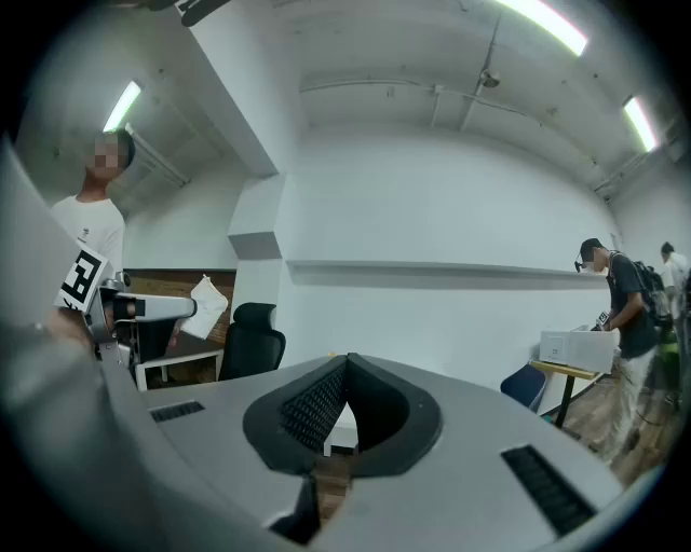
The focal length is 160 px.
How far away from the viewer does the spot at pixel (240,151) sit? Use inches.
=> 32.6 inches
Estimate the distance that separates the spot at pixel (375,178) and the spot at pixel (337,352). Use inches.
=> 51.8 inches
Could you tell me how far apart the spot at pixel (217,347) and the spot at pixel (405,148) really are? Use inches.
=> 93.9 inches
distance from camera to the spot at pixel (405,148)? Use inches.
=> 46.9 inches
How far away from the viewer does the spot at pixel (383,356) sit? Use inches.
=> 40.1 inches
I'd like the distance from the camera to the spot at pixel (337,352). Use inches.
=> 41.8 inches
